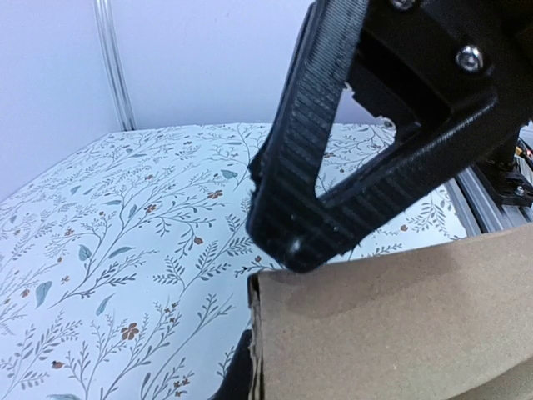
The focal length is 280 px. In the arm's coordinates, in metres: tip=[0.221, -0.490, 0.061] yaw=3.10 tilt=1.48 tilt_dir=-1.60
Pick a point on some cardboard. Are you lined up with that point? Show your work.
Cardboard: at (430, 322)
Where the gripper would land if lowered vertically: (264, 342)
Error right in the image ~ 0.051 m
Error up in the image ~ -0.013 m, after correcting for the viewing angle (in raw pixels, the point is above the landing spot)
Image right, in the arm's axes = (cos(yaw), sin(yaw)) = (cos(3.10), sin(3.10)) = (-0.999, 0.042)
Image up, in the arm's axes = (-sin(yaw), cos(yaw)) = (-0.042, -0.999)
Move = error right * image right + error up * image up = 0.051 * (-0.999, 0.042) + (-0.013) * (-0.042, -0.999) = (-0.050, 0.015) m
Target = tip + move = (0.221, -0.490) + (-0.050, 0.015) = (0.171, -0.475) m
Distance to move = sqrt((-0.050)**2 + 0.015**2) = 0.052 m
Lined up (within 0.02 m)? 0.052 >= 0.02, so no
